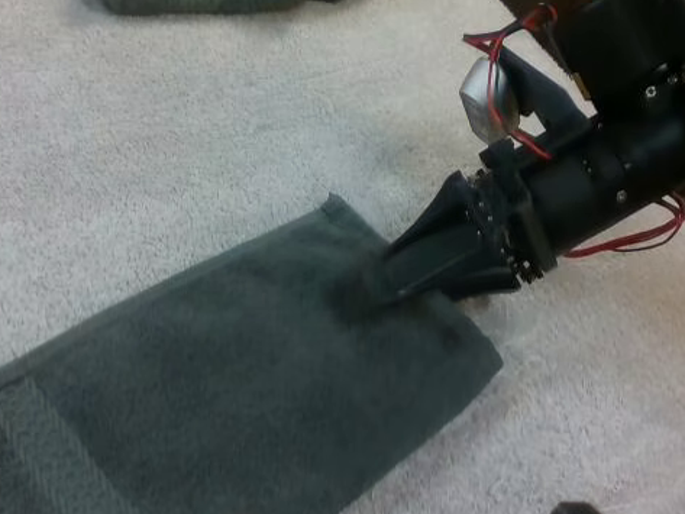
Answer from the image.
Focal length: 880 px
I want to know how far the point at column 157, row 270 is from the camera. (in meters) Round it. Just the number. 0.42
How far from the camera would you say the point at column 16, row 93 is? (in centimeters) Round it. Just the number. 44
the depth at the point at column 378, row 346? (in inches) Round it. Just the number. 17
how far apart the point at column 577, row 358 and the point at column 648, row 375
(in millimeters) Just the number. 54
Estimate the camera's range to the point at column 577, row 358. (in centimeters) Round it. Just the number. 50
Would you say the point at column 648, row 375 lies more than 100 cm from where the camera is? Nope.
